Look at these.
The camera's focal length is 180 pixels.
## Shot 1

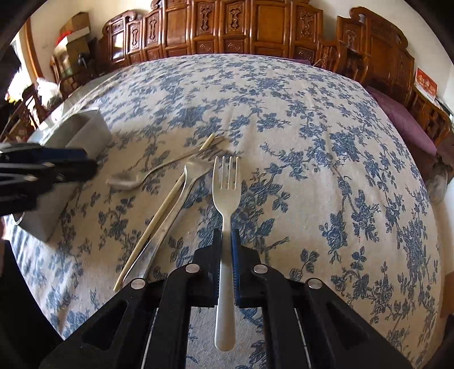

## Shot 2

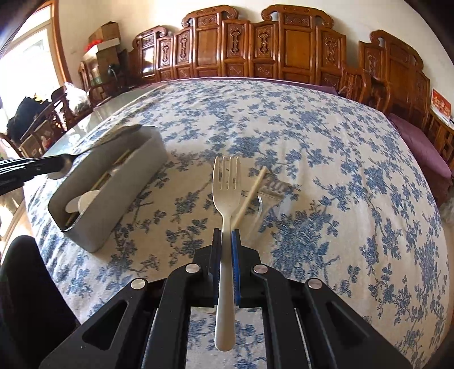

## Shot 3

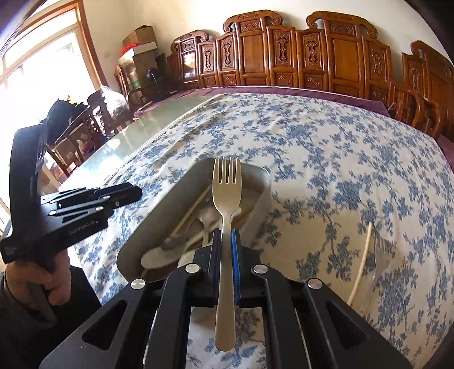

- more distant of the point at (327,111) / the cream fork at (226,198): point at (327,111)
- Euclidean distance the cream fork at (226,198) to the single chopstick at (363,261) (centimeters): 18.9
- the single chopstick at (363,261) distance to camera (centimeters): 15.4
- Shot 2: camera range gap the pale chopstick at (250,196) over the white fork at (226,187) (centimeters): 5.2
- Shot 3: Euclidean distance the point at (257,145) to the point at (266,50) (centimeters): 116.4
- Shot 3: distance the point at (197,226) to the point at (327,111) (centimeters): 50.3
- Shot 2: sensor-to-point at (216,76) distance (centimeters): 117.1
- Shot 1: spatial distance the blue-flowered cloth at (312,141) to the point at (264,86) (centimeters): 18.0
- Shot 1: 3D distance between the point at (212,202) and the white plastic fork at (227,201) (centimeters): 1.6
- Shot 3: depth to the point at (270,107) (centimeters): 50.3
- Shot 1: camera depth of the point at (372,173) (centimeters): 16.8
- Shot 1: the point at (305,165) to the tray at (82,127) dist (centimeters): 28.6
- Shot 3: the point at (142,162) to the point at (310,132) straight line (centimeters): 43.6
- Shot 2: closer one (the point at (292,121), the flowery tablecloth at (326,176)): flowery tablecloth at (326,176)
